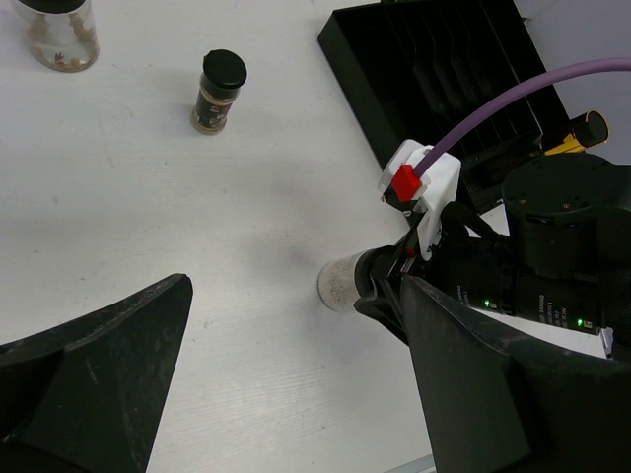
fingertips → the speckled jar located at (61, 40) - 36.6 cm
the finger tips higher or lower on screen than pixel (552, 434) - higher
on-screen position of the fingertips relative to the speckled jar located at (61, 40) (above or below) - below
